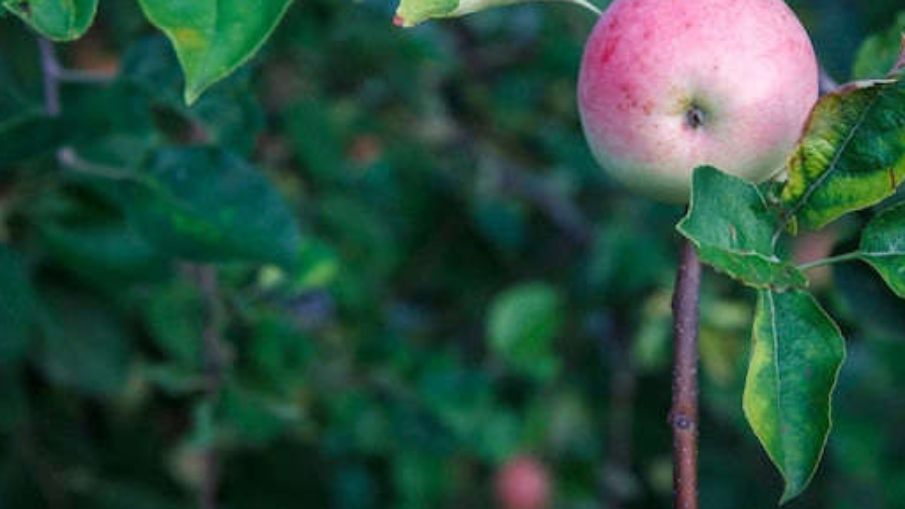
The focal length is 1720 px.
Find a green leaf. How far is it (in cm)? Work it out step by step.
Pixel: (792, 382)
Opposite edges: (792, 290), (792, 497)
Span in the image = 497 - 290 = 207 px
True span ~ 5.8 cm
Distance from the camera = focal length * true span / span in the image = 1720 * 5.8 / 207 = 48.2 cm
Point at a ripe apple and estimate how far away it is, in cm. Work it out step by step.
Pixel: (695, 82)
Opposite edges: (585, 131), (805, 30)
Span in the image = sqrt((805 - 585)**2 + (131 - 30)**2) = 242 px
True span ~ 7.2 cm
Distance from the camera = focal length * true span / span in the image = 1720 * 7.2 / 242 = 51.2 cm
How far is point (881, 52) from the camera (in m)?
0.648
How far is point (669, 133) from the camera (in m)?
0.516
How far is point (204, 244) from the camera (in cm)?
68.2
